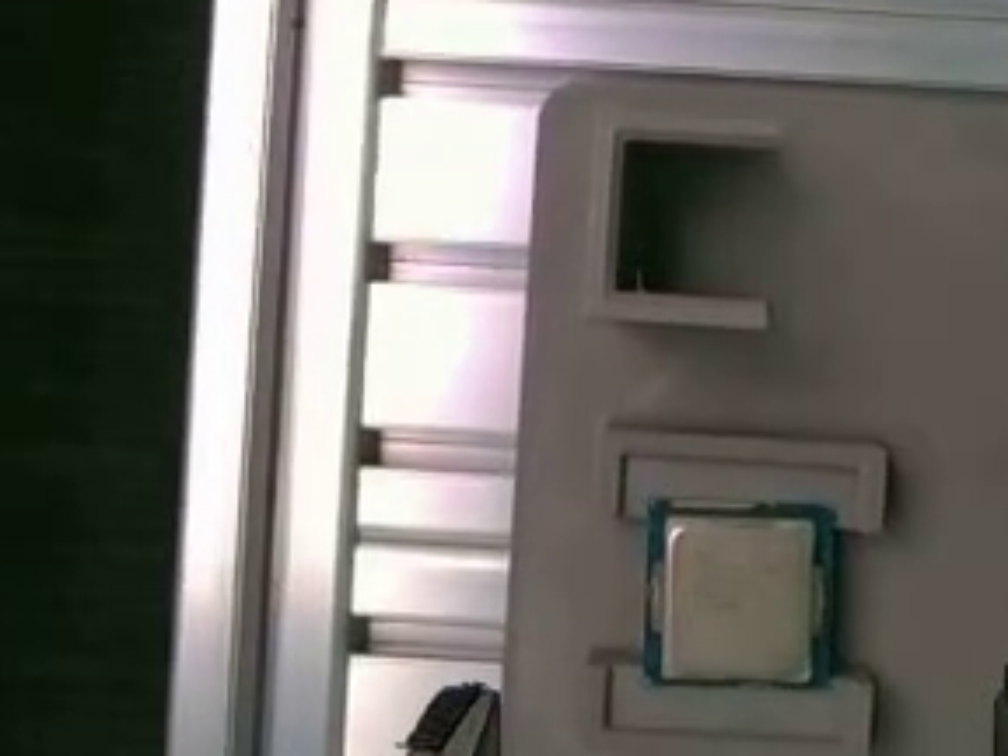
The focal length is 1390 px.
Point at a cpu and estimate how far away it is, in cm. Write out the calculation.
Pixel: (740, 593)
Opposite edges: (647, 592), (836, 597)
Apparent span = sqrt((836 - 647)^2 + (597 - 592)^2) = 189 px
Physical span ≈ 3.8 cm
Distance from the camera = focal length * physical span / apparent span = 1390 * 3.8 / 189 = 27.9 cm
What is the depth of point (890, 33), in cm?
29.8
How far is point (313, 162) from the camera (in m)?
0.297
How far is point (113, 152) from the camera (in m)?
1.126
